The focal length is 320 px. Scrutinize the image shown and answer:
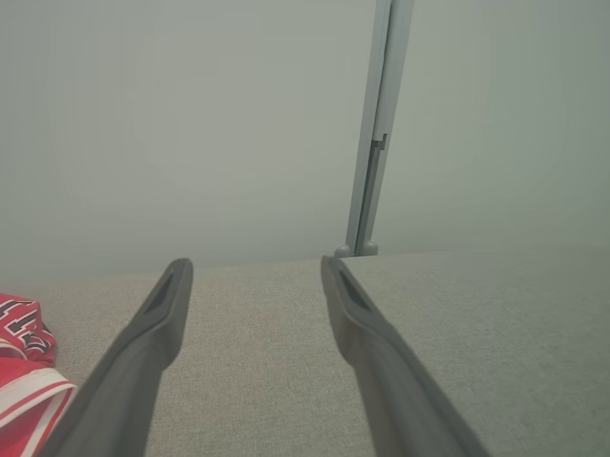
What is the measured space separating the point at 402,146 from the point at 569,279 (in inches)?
15.91

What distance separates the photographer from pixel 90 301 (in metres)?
0.363

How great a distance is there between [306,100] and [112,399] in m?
0.658

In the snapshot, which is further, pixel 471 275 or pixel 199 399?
pixel 471 275

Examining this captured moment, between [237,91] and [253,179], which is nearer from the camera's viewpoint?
[237,91]

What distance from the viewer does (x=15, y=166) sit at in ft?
1.762

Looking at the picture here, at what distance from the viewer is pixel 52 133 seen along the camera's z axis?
1.763 feet

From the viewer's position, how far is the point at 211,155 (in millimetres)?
637

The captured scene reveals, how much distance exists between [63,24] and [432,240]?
35.50 inches

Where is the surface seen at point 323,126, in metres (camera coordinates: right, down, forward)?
(0.035, -0.206, 0.679)

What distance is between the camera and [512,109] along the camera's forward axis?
30.60 inches

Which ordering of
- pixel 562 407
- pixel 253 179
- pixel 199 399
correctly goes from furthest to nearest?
pixel 253 179 > pixel 562 407 > pixel 199 399

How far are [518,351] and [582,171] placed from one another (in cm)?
80.4

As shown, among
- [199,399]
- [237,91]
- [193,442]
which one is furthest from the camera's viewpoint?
[237,91]

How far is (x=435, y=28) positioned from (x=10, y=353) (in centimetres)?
80.6

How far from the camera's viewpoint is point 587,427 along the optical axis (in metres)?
0.257

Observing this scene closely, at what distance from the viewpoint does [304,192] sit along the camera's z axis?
72.5 cm

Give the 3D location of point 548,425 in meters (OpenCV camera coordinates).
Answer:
(0.186, 0.151, 0.256)

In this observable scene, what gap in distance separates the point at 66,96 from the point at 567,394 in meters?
0.776

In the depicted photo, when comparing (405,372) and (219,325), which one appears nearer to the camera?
(405,372)

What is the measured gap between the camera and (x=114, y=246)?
2.135 ft

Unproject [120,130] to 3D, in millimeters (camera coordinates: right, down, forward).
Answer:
(-342, -184, 570)

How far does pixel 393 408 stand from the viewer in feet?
0.199
